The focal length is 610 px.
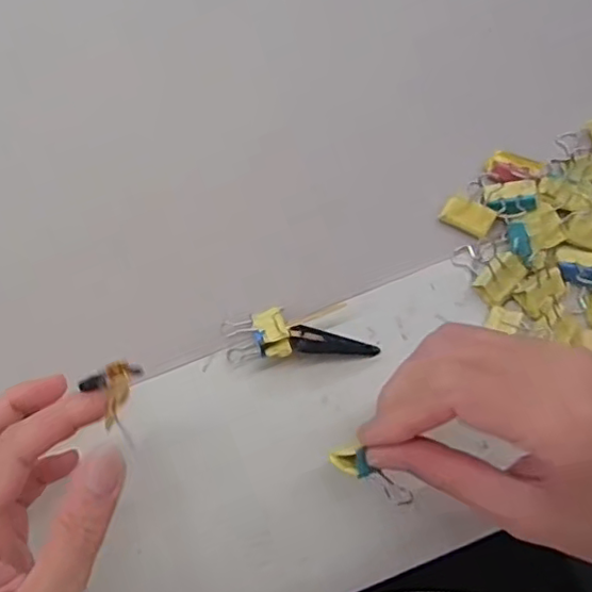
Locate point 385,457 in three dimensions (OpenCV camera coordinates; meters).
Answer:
(0.033, 0.065, 0.270)

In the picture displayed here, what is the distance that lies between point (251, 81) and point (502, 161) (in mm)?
229

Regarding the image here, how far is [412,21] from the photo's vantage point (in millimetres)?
532

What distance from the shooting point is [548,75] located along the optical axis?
1.615ft

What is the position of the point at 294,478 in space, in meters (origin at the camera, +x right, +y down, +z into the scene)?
(-0.005, 0.094, 0.334)

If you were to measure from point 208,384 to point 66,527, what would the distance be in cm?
12.7

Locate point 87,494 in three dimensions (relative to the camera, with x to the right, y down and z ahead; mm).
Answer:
(-80, 74, 223)

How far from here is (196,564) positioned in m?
0.314

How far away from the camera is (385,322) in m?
0.364

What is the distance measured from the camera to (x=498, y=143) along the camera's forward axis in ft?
1.691

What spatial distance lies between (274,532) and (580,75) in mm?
386

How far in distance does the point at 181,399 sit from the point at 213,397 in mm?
17

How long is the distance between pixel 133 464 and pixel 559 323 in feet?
0.792

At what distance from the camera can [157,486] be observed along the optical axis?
31.8 cm

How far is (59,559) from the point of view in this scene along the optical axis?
0.214 m

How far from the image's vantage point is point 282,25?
1.773 ft

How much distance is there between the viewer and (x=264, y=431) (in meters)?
0.335

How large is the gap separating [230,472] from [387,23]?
16.02 inches
